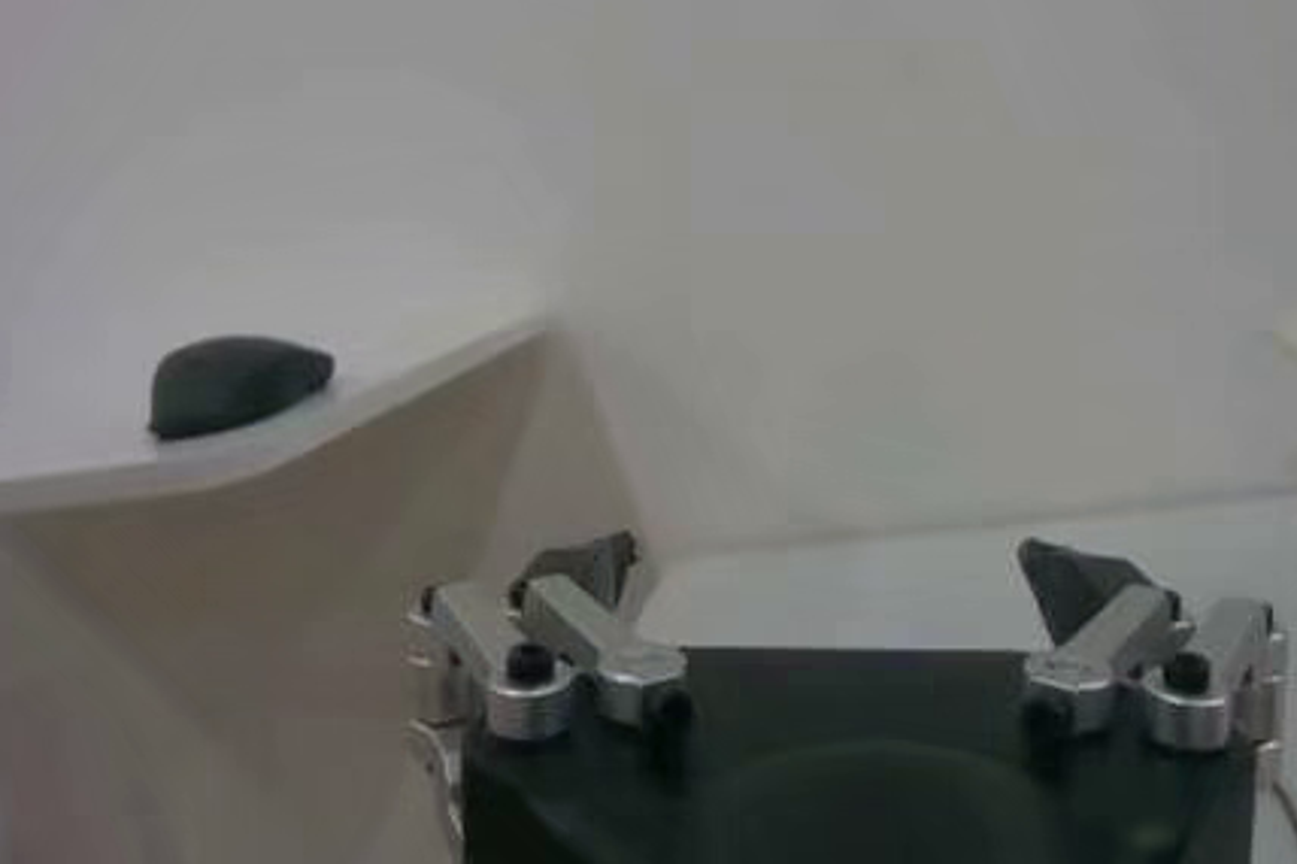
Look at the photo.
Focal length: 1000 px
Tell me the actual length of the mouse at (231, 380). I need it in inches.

Around 3.7 inches long.

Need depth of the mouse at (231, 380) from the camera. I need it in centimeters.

Estimated at 49.5 centimeters.

